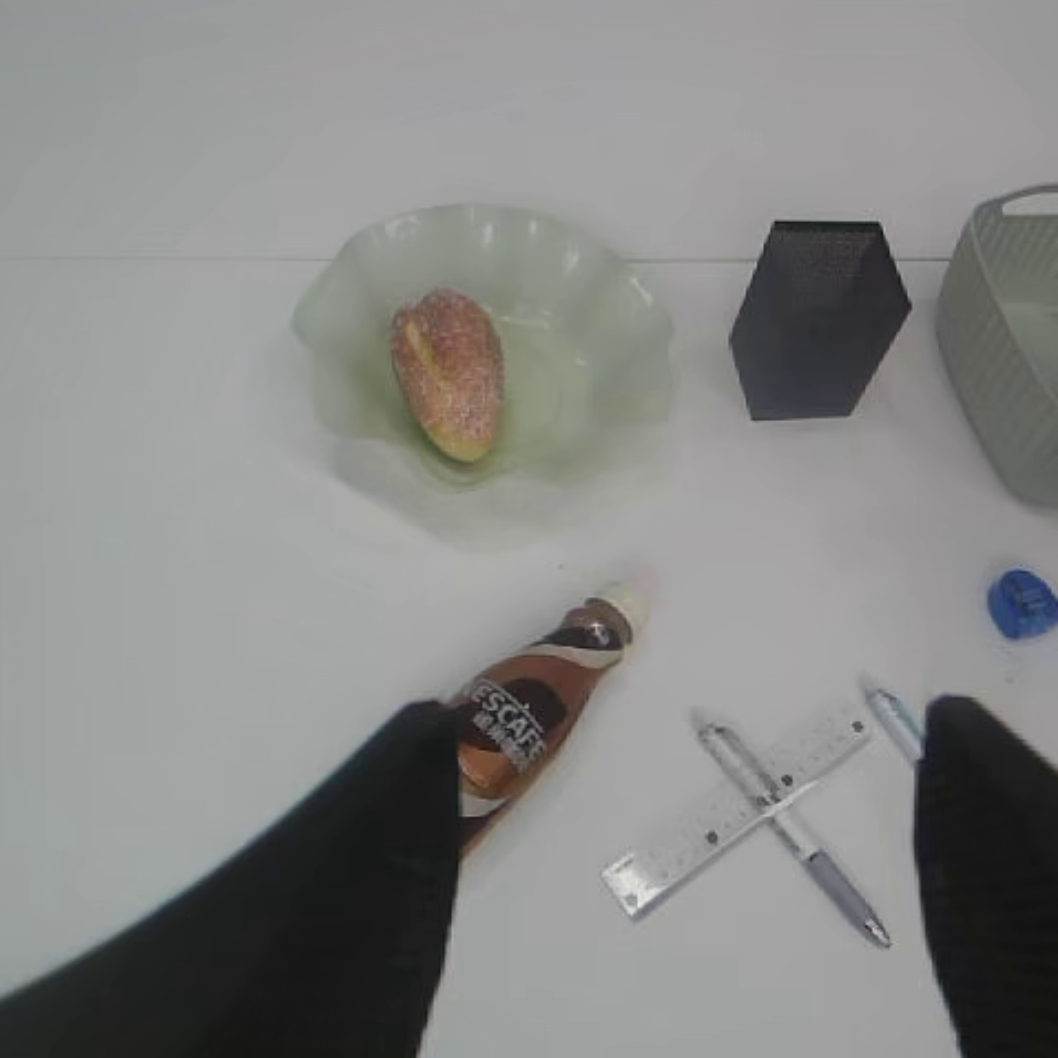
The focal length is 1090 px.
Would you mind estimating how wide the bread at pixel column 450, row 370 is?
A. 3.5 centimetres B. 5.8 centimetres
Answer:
B. 5.8 centimetres
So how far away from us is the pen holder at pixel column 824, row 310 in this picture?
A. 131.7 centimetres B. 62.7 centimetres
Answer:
B. 62.7 centimetres
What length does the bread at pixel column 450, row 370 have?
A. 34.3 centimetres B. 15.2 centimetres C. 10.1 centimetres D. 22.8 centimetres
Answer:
C. 10.1 centimetres
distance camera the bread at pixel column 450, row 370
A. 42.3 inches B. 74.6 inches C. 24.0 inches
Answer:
C. 24.0 inches
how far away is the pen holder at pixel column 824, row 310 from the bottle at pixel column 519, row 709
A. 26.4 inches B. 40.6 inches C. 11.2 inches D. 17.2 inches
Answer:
C. 11.2 inches
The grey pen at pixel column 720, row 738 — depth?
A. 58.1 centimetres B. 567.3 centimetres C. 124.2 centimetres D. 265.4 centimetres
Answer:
A. 58.1 centimetres
